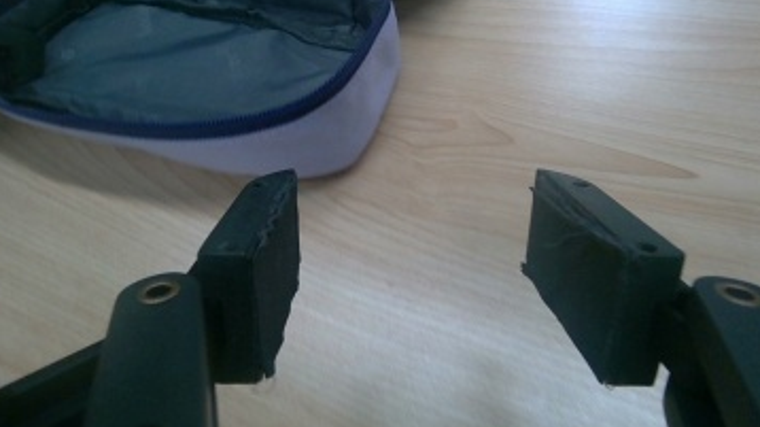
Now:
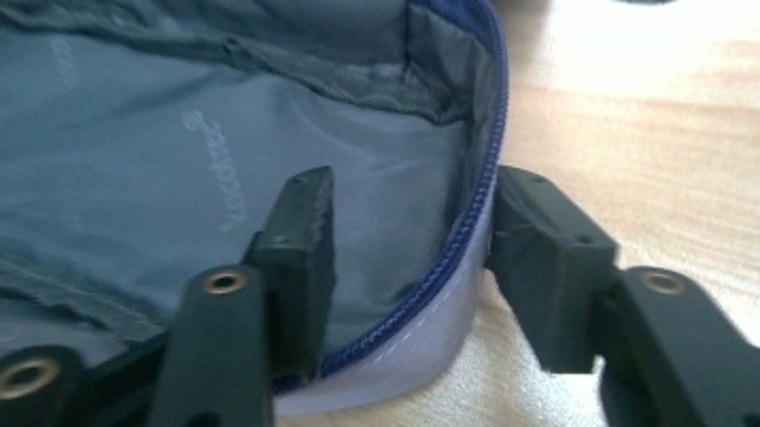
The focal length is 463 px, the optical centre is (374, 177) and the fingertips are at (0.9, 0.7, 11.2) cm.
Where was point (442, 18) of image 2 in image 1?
out of view
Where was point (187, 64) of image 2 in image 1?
[221, 24]
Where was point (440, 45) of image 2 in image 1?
[369, 9]
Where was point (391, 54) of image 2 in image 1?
[346, 18]
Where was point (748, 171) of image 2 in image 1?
[548, 74]
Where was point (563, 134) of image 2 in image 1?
[446, 58]
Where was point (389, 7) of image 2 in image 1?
out of view
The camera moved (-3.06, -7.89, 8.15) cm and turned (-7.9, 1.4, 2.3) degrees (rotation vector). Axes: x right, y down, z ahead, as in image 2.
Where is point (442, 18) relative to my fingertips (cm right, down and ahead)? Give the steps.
Match in image 1: out of view, so can't triangulate
Estimated depth ≈ 12.8 cm
Right of the camera = (x - centre x) * depth / focal length = (442 - 374) * 12.8 / 463 = 1.9 cm
Down from the camera = (y - centre y) * depth / focal length = (18 - 177) * 12.8 / 463 = -4.4 cm
Offset = (right, down, depth) - fingertips = (1.9, -4.4, 12.8) - (0.9, 0.7, 11.2) = (1.0, -5.1, 1.6) cm
Between the fingers? no
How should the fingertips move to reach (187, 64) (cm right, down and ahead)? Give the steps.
Match in image 1: (221, 24)
Lens distortion: small
Without the rotation = (221, 24) rotated by (7.9, -1.4, -2.3) degrees = (191, -45)
Shift in y = -45 - 64 = -109 px
Pixels from centre = -45 - 177 = -222 px
Depth = (focal length * move down - pixels from centre * move ahead) / shift = (463 * (-7.89) - (-222) * 8.15) / (-109) = (-3653.07 - (-1809.3)) / (-109) = -1843.77 / (-109) = 16.9 cm
Right of the camera = (x - centre x) * depth / focal length = (187 - 374) * 16.9 / 463 = -6.8 cm
Down from the camera = (y - centre y) * depth / focal length = (64 - 177) * 16.9 / 463 = -4.1 cm
Offset = (right, down, depth) - fingertips = (-6.8, -4.1, 16.9) - (0.9, 0.7, 11.2) = (-7.7, -4.8, 5.7) cm
Between the fingers? no
